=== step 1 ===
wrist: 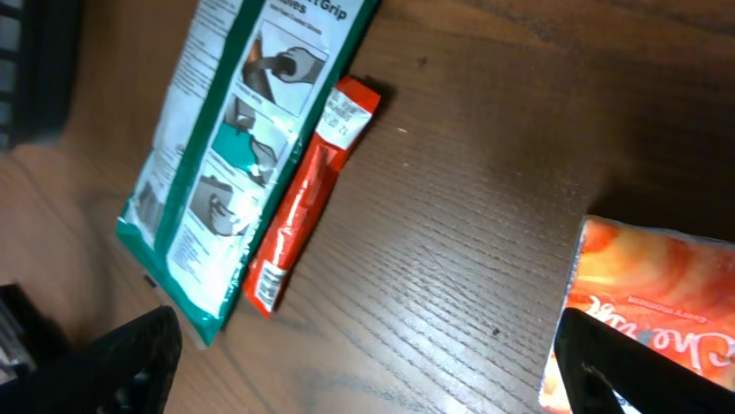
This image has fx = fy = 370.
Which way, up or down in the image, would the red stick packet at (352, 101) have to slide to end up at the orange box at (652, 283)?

down

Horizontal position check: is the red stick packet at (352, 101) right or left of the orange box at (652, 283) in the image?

left

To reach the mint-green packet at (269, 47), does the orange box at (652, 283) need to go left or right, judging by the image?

left

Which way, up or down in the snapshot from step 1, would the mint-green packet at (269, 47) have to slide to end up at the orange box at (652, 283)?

down

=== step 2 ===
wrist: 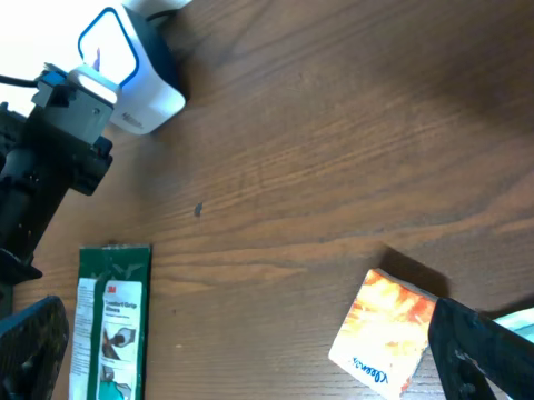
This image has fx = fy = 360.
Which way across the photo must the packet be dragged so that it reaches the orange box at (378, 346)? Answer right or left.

right

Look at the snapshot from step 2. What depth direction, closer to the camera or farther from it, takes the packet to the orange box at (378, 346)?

closer

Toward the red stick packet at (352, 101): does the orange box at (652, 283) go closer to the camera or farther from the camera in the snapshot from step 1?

farther

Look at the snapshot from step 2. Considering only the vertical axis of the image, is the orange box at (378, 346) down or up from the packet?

down

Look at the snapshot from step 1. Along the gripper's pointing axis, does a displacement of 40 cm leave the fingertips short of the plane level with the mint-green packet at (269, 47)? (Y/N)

N

